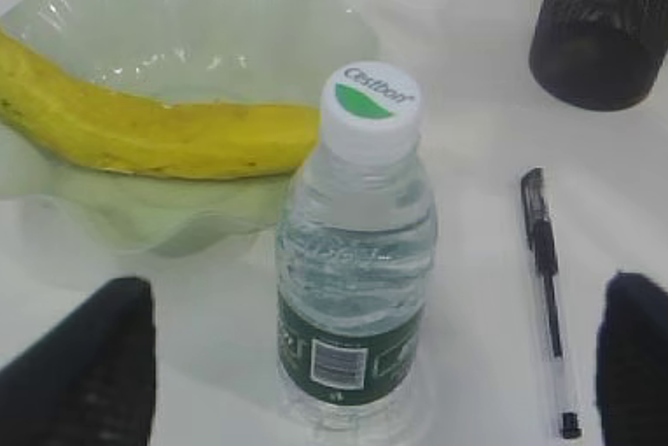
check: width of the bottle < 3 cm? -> no
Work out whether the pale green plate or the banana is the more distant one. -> pale green plate
